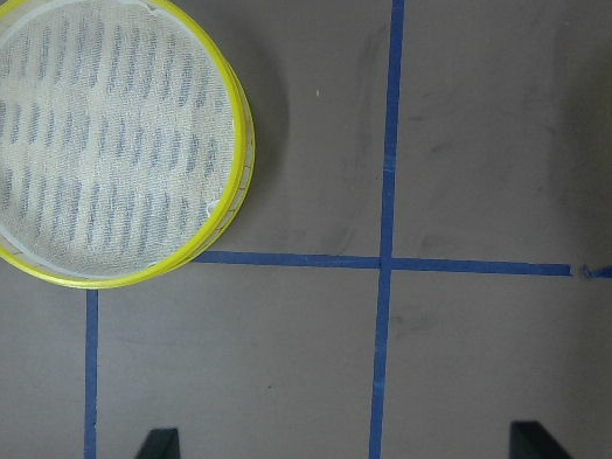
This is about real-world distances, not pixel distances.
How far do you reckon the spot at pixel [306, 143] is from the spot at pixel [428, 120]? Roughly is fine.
approximately 10 centimeters
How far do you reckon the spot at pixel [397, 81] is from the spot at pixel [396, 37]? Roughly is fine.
approximately 3 centimeters
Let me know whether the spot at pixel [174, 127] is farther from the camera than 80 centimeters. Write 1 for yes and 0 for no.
0
